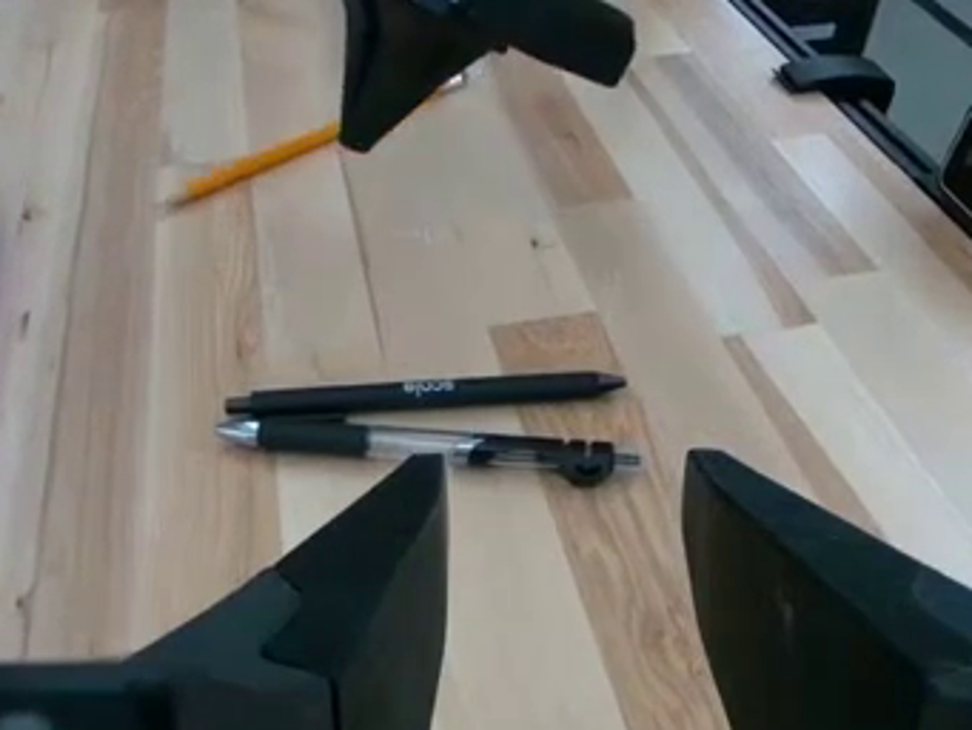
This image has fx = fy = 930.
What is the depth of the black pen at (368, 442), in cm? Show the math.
Real size ~ 14.1 cm
Opposite edges: (218, 428), (623, 467)
Size in the image = sqrt((623 - 218)**2 + (467 - 428)**2) = 407 px
Depth = focal length * real size / size in the image = 930 * 14.1 / 407 = 32.2 cm
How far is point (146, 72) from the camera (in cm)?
52.4
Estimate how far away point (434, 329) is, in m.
0.37
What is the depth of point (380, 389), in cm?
33.6
